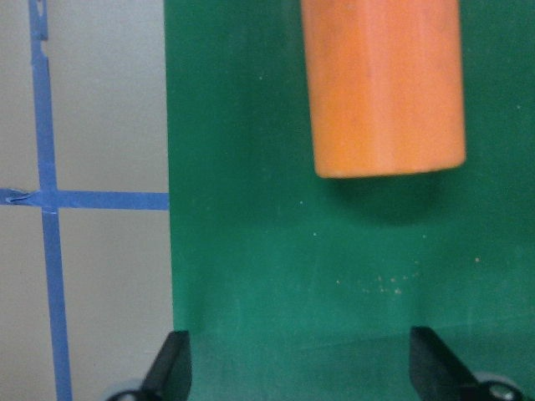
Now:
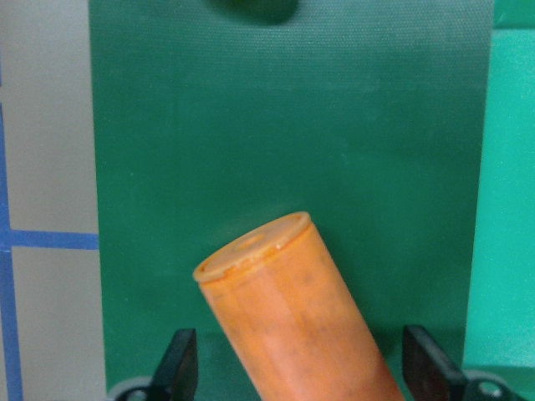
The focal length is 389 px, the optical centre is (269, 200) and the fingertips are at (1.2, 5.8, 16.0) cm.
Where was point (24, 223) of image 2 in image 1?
[71, 183]
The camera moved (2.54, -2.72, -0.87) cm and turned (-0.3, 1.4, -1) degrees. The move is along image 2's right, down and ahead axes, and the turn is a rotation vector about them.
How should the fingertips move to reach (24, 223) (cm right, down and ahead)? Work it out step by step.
Match in image 1: (71, 183)
Lens distortion: small
Corrected for the turn = (71, 183) rotated by (0.3, -1.4, 1) degrees = (59, 177)
Shift in y = 177 − 223 = -46 px
Pixels from centre = 177 − 200 = -23 px
Depth = (focal length × move down − pixels from centre × move ahead) ÷ shift = (389 × (-2.72) − (-23) × (-0.87)) ÷ (-46) = (-1058.08 − 20.01) ÷ (-46) = -1078.09 ÷ (-46) = 23.4 cm
Right of the camera = (x − centre x) × depth ÷ focal length = (24 − 269) × 23.4 ÷ 389 = -14.7 cm
Down from the camera = (y − centre y) × depth ÷ focal length = (223 − 200) × 23.4 ÷ 389 = 1.4 cm
Offset = (right, down, depth) − fingertips = (-14.7, 1.4, 23.4) − (1.2, 5.8, 16.0) = (-15.9, -4.4, 7.4) cm
Would closing now pinch that exact spot? no
